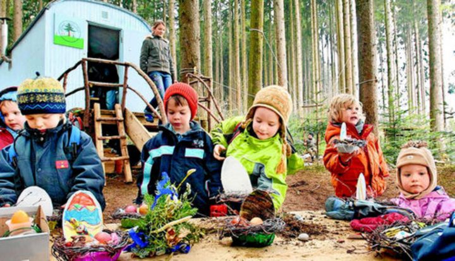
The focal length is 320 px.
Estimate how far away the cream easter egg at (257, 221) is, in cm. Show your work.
Edge pixels: (249, 222), (262, 220)
Actual size ~ 7.1 cm
Size in the image = sqrt((262 - 249)**2 + (222 - 220)**2) = 13 px
Distance = focal length * actual size / size in the image = 320 * 7.1 / 13 = 174.8 cm
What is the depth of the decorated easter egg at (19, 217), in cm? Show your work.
Edge pixels: (10, 219), (29, 219)
Actual size ~ 8.3 cm
Size in the image = 29 - 10 = 19 px
Distance = focal length * actual size / size in the image = 320 * 8.3 / 19 = 139.8 cm
